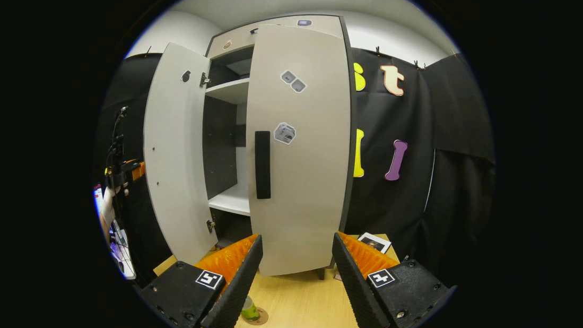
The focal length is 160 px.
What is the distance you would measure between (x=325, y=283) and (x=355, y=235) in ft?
1.971

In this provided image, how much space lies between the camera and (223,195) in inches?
24.59

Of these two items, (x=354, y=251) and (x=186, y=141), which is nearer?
(x=354, y=251)

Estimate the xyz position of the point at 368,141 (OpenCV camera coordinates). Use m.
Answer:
(0.470, -0.165, 0.893)

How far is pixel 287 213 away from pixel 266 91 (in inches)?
13.82

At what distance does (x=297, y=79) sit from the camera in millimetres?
344

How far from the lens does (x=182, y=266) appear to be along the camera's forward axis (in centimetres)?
6.0

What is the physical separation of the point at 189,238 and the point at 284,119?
558 millimetres

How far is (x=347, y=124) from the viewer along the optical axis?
1.246 feet

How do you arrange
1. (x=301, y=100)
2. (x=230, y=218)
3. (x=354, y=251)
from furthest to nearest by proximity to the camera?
(x=230, y=218), (x=301, y=100), (x=354, y=251)

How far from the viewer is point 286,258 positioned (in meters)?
0.423

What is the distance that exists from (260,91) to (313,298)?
77.4 cm

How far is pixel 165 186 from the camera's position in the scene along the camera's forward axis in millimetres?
356

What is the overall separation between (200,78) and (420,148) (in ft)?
4.335

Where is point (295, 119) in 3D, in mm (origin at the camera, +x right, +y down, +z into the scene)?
(10, -121, 367)

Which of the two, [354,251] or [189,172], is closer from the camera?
[354,251]

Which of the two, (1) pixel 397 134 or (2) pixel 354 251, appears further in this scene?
(1) pixel 397 134

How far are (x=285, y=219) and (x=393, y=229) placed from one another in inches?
40.89

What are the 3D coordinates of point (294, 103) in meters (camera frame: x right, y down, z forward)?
(0.007, -0.165, 0.359)

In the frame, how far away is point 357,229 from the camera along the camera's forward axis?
38.43 inches

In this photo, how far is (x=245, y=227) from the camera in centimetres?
66.9

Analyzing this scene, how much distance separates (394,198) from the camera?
2.996ft

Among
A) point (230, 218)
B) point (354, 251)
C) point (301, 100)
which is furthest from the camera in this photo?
point (230, 218)
